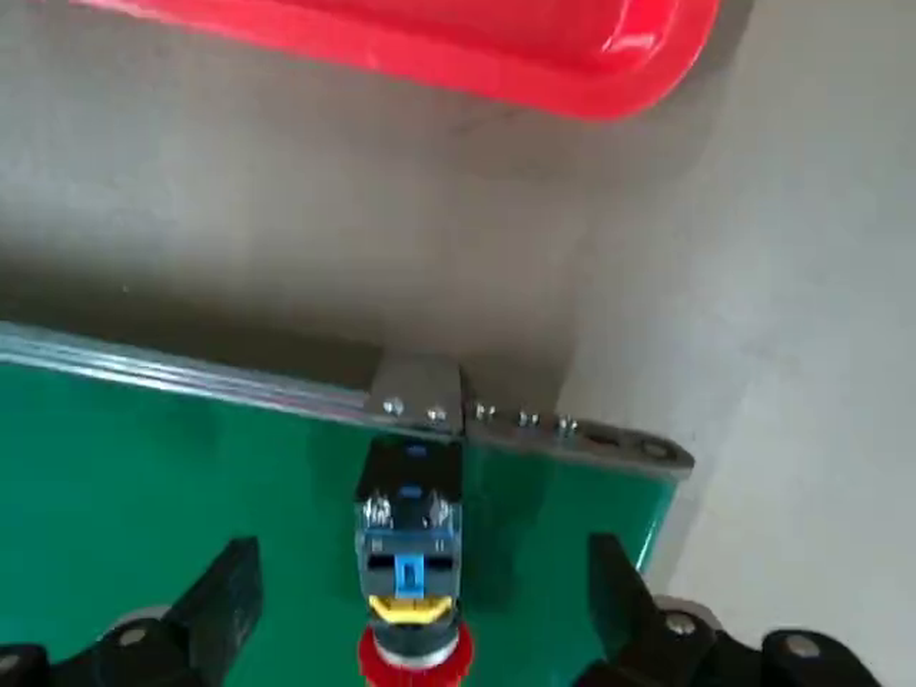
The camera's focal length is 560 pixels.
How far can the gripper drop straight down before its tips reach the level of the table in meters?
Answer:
0.101
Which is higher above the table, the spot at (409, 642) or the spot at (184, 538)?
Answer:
spot at (409, 642)
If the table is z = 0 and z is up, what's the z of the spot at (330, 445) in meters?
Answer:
0.067
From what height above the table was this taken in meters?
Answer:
0.233
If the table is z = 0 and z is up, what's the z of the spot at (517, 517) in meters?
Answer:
0.068
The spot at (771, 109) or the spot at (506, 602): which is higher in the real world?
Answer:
spot at (506, 602)
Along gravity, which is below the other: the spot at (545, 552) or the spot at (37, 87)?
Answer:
spot at (37, 87)
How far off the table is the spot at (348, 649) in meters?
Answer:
0.069
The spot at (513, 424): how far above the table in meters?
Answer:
0.060
